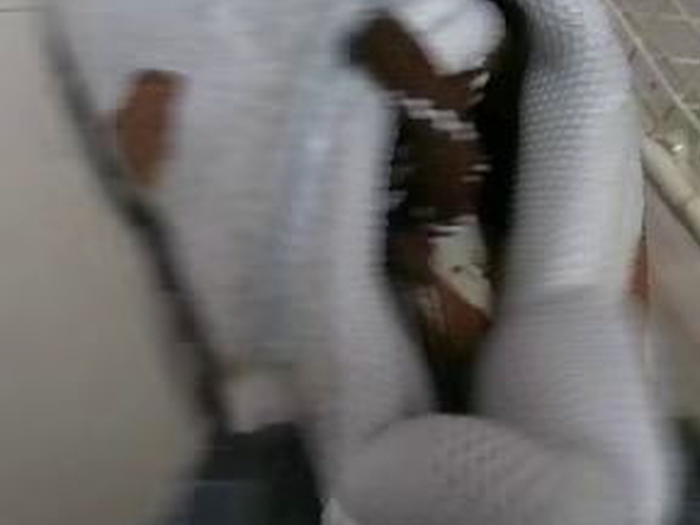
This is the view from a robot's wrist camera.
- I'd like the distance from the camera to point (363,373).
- 2.9 in
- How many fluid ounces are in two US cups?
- 16 fluid ounces
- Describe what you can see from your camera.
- The view is blurry and mostly filled by a pale, whitish item with a textured, knit-like surface. It surrounds a dark gap in which brown and white patches show. A plain light surface is on the left, and a tiled-looking surface is at the upper right.
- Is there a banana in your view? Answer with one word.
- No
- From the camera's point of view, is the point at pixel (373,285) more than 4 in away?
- Nope
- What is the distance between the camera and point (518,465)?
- 2.4 in
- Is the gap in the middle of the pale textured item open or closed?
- Open
